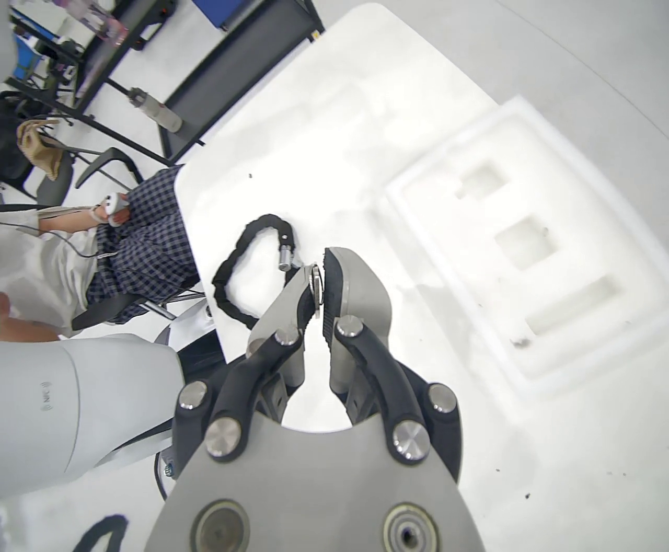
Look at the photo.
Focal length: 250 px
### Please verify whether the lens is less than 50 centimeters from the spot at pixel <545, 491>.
Yep.

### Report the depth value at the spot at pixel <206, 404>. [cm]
Approximately 6.9 centimeters.

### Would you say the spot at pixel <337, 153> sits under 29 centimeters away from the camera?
Nope.

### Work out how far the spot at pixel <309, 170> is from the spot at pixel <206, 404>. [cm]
Approximately 44.8 centimeters.

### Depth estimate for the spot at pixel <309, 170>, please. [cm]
Approximately 46.1 centimeters.

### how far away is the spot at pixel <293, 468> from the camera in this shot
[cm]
Approximately 5.4 centimeters.

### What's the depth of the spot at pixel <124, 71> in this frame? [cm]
Approximately 242.9 centimeters.

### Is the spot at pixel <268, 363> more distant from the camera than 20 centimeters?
Nope.

